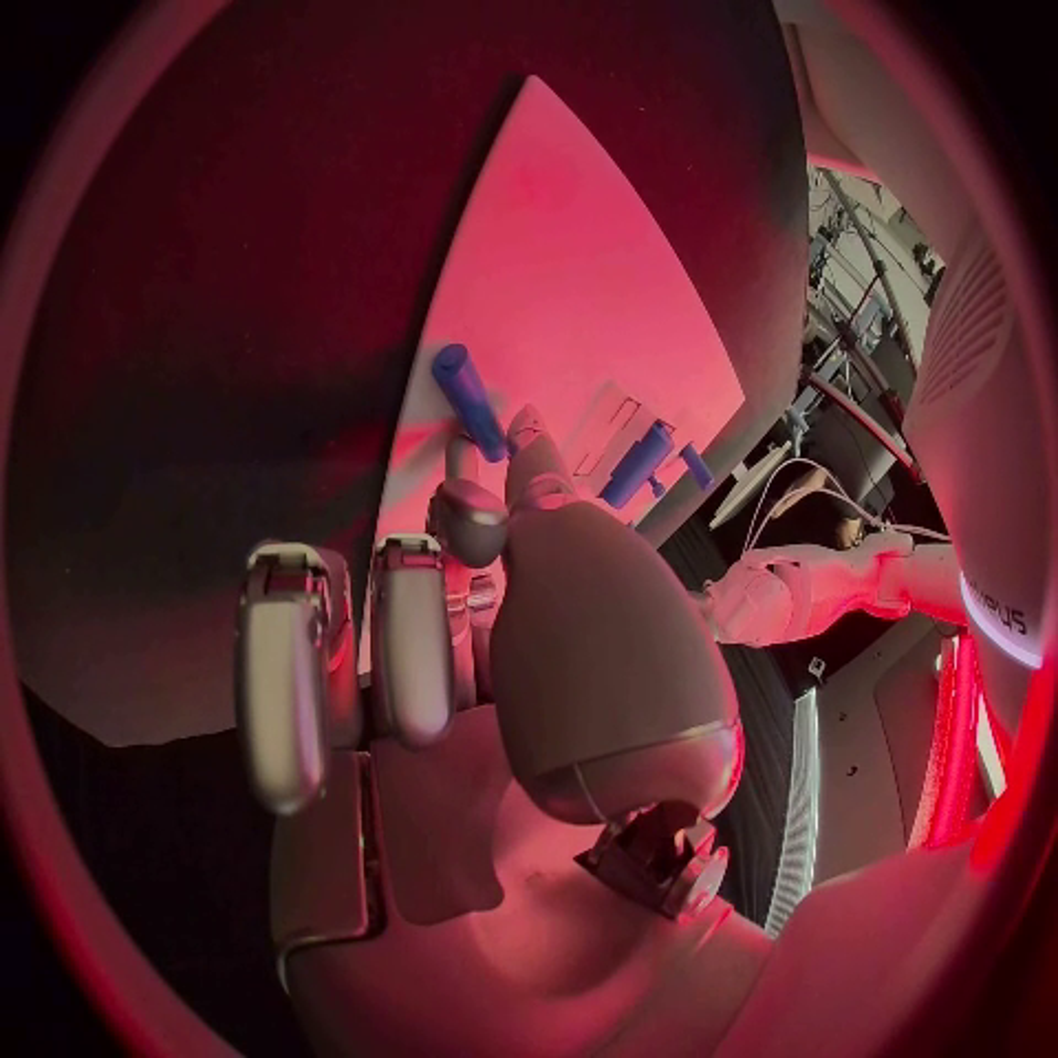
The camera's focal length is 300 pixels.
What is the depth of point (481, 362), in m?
0.11
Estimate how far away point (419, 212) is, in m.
0.07
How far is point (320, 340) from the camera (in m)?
0.08
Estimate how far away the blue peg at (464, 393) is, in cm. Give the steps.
Actual size ≈ 4.7 cm
Edges: (443, 350), (499, 462)
Apparent size = √((499 − 443)² + (462 − 350)²) = 125 px
Depth = focal length × actual size / apparent size = 300 × 4.7 / 125 = 11.3 cm
